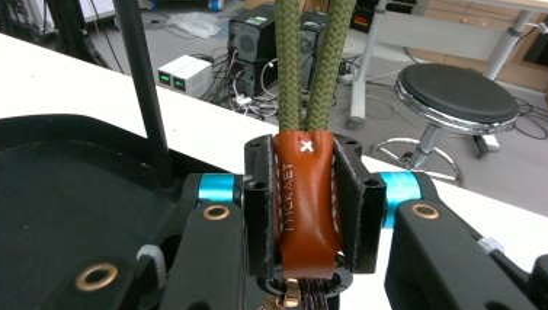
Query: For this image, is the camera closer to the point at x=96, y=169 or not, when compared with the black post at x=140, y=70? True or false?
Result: False.
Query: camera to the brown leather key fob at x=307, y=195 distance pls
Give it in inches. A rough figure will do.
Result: 3 inches.
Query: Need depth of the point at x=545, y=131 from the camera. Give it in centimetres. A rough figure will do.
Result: 159 centimetres.
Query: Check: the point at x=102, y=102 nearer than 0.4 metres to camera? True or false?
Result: True.
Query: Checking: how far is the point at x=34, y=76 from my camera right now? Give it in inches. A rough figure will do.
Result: 14 inches.
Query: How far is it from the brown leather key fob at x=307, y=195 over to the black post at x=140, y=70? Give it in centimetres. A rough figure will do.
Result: 13 centimetres.
